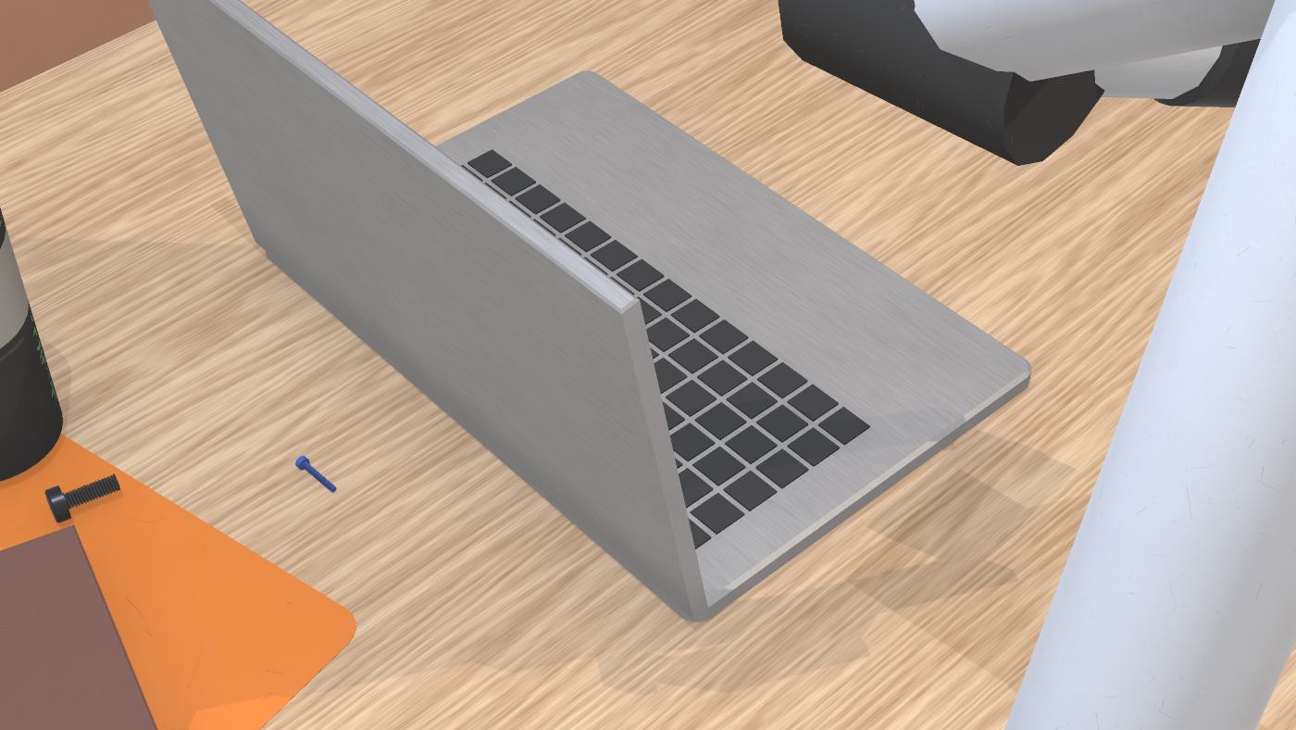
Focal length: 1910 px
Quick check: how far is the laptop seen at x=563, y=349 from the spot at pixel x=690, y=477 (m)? About 0.150 m.
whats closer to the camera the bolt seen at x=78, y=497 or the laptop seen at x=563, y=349 The laptop.
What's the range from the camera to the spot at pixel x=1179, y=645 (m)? About 0.401 m.
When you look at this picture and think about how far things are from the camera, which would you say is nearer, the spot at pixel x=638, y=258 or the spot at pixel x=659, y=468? The spot at pixel x=659, y=468.
